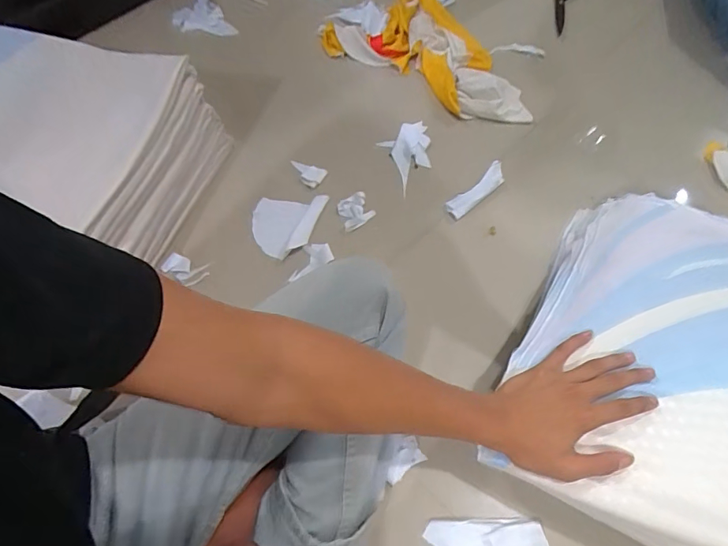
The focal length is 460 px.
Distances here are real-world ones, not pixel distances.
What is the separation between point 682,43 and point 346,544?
3.755 feet

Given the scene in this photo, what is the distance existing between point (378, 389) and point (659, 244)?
405 millimetres

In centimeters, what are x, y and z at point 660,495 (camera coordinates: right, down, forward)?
(27.7, 20.8, 40.3)

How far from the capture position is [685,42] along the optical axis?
0.92m

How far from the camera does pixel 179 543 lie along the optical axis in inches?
17.24

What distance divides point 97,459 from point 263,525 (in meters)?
0.18

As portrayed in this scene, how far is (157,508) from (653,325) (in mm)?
541

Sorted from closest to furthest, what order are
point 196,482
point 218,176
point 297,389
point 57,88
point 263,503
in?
1. point 297,389
2. point 196,482
3. point 263,503
4. point 57,88
5. point 218,176

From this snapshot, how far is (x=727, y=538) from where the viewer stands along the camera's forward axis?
37.6 cm

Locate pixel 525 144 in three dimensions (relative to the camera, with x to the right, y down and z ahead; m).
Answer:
(0.292, -0.231, 0.798)

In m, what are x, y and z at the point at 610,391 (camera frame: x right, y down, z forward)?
(0.254, 0.122, 0.449)

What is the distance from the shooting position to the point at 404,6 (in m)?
1.03

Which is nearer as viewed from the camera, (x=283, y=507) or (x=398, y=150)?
(x=283, y=507)

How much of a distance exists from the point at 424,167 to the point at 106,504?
2.083 feet

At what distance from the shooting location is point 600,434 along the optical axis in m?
0.43

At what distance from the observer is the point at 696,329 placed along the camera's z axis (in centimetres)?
47.6

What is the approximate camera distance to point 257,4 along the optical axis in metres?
1.14

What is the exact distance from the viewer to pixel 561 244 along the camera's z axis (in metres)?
0.67

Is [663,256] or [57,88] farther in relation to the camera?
[57,88]

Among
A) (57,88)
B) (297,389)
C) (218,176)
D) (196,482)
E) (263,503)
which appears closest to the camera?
(297,389)

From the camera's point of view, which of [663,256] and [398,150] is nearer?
[663,256]

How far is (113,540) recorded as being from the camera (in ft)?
1.43

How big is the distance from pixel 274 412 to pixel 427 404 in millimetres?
132
